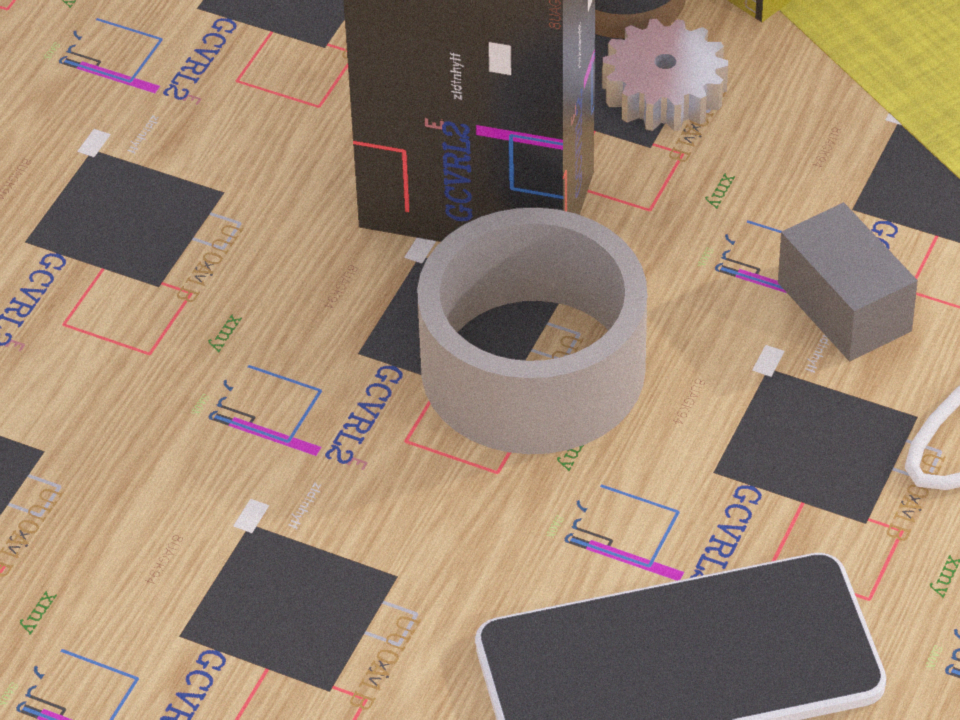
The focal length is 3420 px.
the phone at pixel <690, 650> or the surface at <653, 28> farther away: surface at <653, 28>
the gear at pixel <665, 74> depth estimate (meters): 1.53
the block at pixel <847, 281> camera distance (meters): 1.42
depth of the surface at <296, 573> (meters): 1.37
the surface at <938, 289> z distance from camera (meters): 1.46
